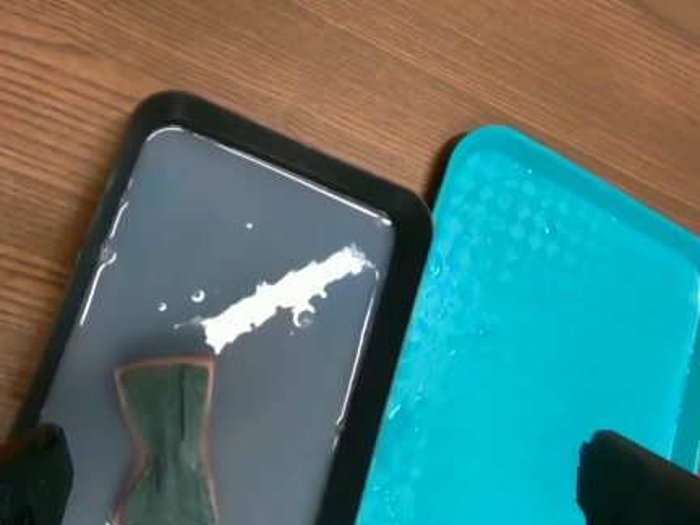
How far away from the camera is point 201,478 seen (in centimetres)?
28.1

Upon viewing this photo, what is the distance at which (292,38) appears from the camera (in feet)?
1.139

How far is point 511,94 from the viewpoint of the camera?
0.414m

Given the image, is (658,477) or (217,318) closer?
(658,477)

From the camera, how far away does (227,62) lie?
1.078 ft

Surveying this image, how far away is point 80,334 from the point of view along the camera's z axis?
279mm

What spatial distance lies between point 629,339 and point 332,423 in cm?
26.4

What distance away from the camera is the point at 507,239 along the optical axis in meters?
0.397

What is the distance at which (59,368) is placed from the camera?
27.3cm

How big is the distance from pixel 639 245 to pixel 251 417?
1.139 feet

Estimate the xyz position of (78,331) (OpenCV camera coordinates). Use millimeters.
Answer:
(-148, 37, 279)

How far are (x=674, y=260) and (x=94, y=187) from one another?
461 millimetres

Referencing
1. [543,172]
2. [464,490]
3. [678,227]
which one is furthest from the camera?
[678,227]

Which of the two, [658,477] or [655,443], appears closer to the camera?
[658,477]

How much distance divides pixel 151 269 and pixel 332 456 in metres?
0.159

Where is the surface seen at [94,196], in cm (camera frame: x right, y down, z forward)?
(-14.5, -3.7, 29.2)

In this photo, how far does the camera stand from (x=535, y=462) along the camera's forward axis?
0.390m

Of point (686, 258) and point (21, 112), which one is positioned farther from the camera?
point (686, 258)

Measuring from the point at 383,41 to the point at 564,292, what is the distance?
233 mm

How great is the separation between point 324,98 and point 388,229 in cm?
9.7

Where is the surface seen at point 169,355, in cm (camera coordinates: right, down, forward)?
(-10.4, 5.3, 29.6)

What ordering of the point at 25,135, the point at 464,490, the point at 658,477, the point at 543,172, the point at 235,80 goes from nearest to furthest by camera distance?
the point at 658,477, the point at 25,135, the point at 235,80, the point at 464,490, the point at 543,172

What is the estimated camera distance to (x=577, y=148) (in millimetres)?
437
